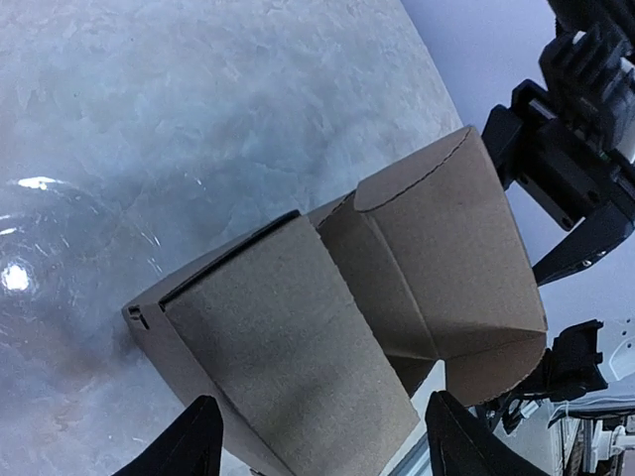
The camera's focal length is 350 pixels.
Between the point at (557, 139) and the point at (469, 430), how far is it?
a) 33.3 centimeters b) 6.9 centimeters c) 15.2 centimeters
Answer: c
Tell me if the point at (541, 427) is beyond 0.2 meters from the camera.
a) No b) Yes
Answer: b
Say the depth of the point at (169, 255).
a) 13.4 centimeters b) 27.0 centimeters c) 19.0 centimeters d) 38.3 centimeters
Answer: c
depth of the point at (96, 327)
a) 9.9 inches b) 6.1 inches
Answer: b
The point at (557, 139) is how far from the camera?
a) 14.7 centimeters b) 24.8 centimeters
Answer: a
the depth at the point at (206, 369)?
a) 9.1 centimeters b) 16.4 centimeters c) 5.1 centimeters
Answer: a
